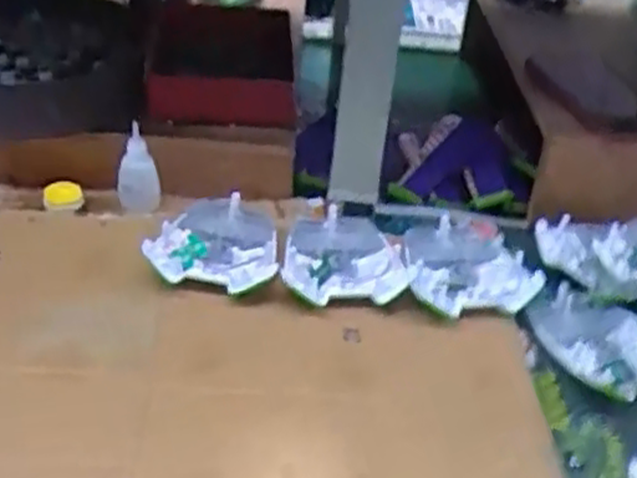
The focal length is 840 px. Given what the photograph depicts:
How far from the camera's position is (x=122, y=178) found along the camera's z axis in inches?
27.85

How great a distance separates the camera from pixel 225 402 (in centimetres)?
54.8

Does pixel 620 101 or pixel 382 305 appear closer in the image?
pixel 382 305

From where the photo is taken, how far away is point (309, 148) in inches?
33.67

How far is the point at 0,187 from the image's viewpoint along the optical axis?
705 millimetres

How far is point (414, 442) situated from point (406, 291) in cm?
13.2

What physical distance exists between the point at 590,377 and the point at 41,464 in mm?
365

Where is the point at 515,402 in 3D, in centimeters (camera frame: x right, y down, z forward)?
(13.7, 11.4, 57.7)

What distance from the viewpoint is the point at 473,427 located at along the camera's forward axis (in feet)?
1.80

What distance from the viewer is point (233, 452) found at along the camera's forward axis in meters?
0.52

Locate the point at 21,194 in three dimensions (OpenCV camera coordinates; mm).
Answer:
(-252, -37, 715)

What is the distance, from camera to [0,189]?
0.71 meters

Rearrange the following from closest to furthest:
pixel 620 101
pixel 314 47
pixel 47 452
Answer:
pixel 47 452 < pixel 620 101 < pixel 314 47

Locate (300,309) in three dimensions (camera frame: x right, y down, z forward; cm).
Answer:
(-1.3, 5.2, 62.3)

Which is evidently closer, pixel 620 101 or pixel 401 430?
pixel 401 430

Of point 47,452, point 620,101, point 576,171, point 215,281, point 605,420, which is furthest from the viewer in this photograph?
point 620,101

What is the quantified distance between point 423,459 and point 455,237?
0.22 m

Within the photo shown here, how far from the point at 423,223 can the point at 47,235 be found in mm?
309

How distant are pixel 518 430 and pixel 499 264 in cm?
15.3

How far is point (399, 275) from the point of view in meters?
0.64

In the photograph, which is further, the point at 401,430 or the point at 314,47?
the point at 314,47

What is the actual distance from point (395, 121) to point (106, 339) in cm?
41.2

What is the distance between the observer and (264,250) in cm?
64.6
